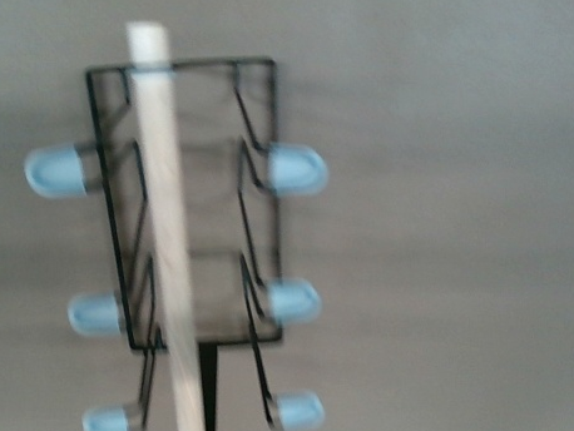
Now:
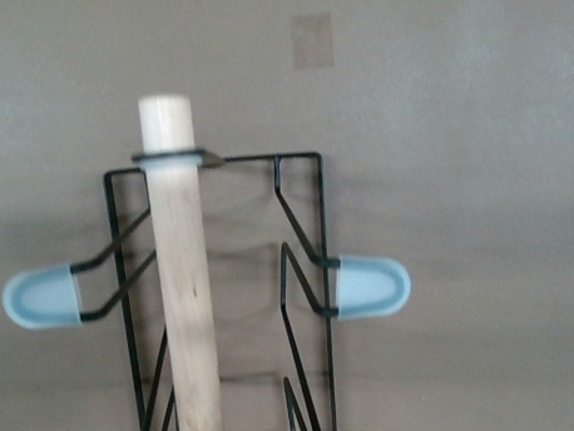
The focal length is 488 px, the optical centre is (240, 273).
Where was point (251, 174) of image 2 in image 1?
[215, 77]
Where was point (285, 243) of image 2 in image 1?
[242, 139]
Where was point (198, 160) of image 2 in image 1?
[174, 74]
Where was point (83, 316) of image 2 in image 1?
[85, 186]
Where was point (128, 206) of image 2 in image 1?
[107, 101]
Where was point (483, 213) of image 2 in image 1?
[409, 118]
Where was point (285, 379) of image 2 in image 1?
[241, 256]
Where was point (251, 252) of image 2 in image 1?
[214, 145]
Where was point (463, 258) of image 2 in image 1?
[390, 156]
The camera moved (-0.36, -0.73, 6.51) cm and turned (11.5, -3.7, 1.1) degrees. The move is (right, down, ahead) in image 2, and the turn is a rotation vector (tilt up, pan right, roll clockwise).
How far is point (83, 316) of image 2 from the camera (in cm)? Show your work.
Same point in image 1: (85, 186)
Lens distortion: small
Corrected for the turn = (85, 186) rotated by (-11.5, 3.7, -1.1) degrees = (120, 288)
Disparity in x = 120 − 83 = 37 px
Pixels from centre = 120 − 240 = -120 px
Depth = (focal length × move right − pixels from centre × move ahead) / disparity = (488 × (-0.36) − (-120) × 6.51) / 37 = (-175.68 − (-781.2)) / 37 = 605.52 / 37 = 16.4 cm
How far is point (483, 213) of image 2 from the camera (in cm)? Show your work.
Same point in image 1: (409, 118)
Lens distortion: small
Corrected for the turn = (409, 118) rotated by (-11.5, 3.7, -1.1) degrees = (435, 215)
Disparity in x = 435 − 483 = -48 px
Pixels from centre = 435 − 240 = 195 px
Depth = (focal length × move right − pixels from centre × move ahead) / disparity = (488 × (-0.36) − 195 × 6.51) / (-48) = (-175.68 − 1269.45) / (-48) = -1445.13 / (-48) = 30.1 cm
